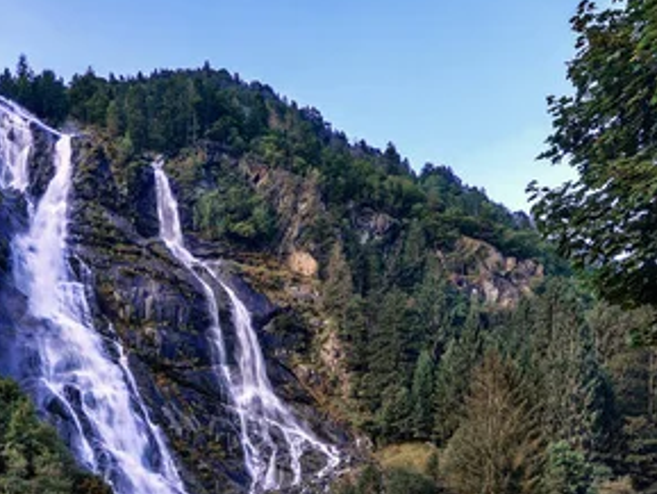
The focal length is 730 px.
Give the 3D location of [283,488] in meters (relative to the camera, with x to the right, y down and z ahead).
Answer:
(-3.63, 18.78, 55.76)

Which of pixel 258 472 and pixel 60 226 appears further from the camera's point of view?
pixel 60 226

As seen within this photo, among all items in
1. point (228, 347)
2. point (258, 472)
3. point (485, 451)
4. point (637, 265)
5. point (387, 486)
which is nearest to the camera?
point (637, 265)

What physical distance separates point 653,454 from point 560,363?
9011 mm

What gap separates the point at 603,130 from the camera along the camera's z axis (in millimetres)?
13358

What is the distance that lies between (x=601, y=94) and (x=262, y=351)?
6322cm

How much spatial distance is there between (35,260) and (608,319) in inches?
2270

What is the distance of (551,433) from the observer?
5415 centimetres

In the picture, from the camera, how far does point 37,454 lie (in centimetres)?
3991

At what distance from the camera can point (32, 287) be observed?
6198cm

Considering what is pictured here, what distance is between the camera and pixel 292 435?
63608 millimetres

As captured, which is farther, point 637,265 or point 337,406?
point 337,406

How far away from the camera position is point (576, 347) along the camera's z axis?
58.9m

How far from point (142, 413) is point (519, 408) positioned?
94.7 feet

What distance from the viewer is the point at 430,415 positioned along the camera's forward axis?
228ft

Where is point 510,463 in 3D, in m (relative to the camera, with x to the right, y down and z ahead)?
(9.27, 11.28, 38.81)

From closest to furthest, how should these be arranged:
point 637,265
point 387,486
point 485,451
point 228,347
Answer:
point 637,265 < point 485,451 < point 387,486 < point 228,347

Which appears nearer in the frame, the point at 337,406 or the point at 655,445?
the point at 655,445

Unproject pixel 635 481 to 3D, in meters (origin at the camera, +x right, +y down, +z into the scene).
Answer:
(21.82, 17.01, 55.01)

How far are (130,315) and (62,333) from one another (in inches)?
326

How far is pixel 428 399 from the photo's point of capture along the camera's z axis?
70.3 m

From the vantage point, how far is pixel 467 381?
64.4 metres

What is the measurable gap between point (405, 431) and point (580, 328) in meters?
18.3
